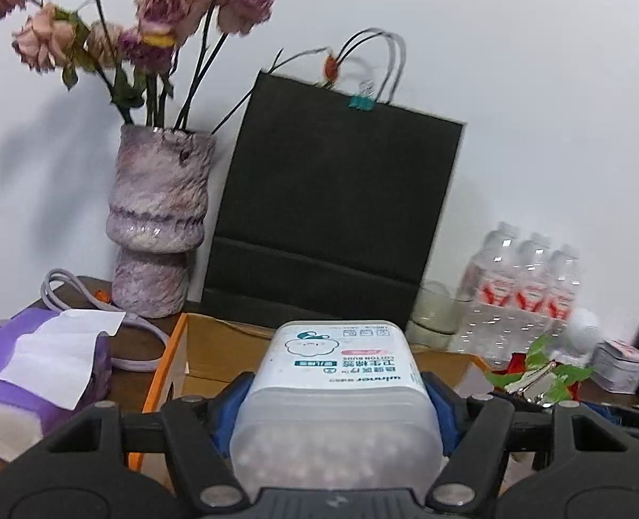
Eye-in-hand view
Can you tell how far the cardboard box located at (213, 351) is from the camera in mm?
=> 388 mm
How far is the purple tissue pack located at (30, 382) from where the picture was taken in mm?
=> 208 mm
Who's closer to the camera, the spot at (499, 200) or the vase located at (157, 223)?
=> the vase located at (157, 223)
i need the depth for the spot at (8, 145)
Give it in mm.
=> 534 mm
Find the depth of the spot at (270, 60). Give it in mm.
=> 513 mm
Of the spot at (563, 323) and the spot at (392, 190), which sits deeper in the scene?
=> the spot at (563, 323)
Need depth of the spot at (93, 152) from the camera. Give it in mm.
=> 546 mm
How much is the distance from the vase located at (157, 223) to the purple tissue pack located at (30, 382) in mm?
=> 272 mm
